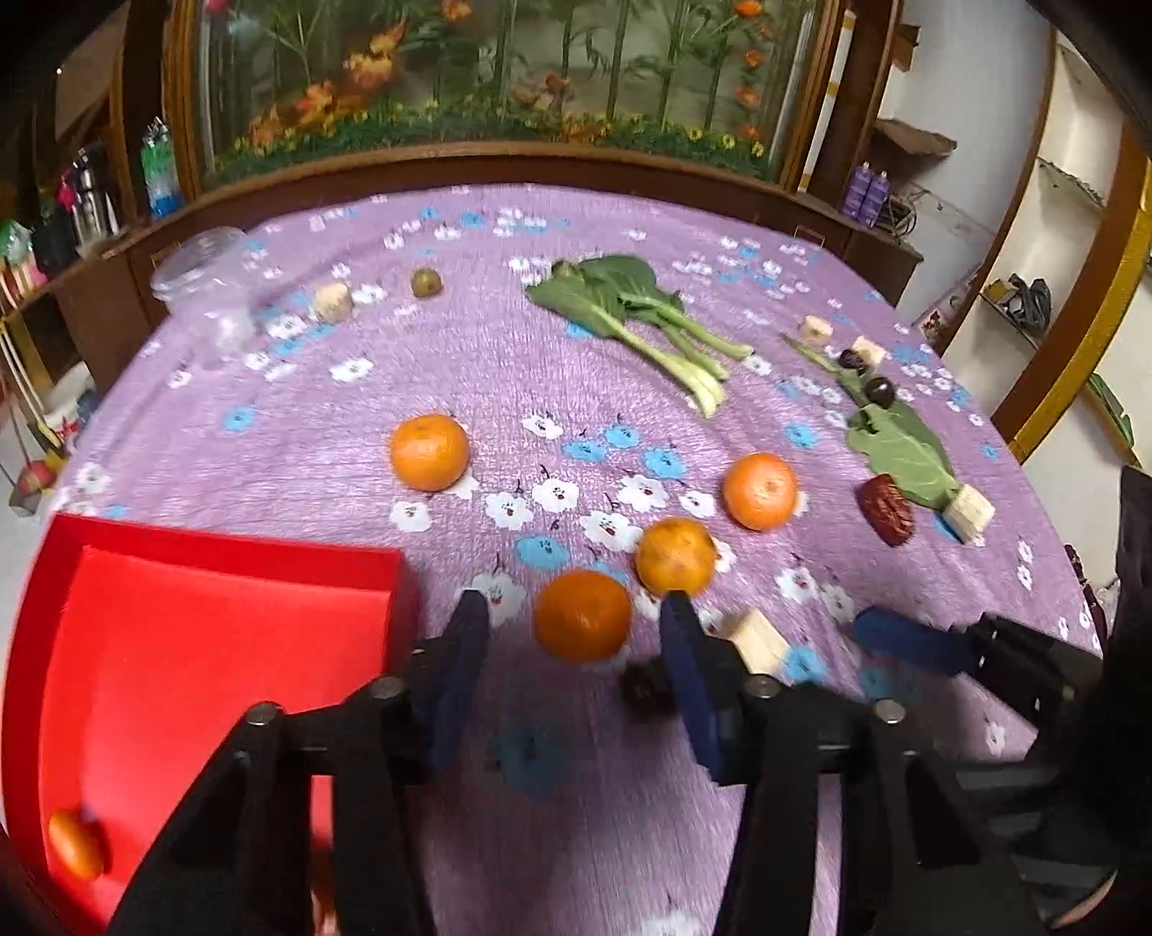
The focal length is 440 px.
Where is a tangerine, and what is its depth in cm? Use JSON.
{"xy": [430, 446], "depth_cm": 17.8}
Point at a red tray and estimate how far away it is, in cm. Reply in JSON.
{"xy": [242, 618], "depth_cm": 14.0}
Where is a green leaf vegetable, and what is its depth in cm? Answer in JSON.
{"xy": [597, 294], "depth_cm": 29.1}
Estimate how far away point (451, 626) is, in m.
0.100
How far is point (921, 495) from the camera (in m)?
0.234
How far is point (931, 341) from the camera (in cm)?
101.5
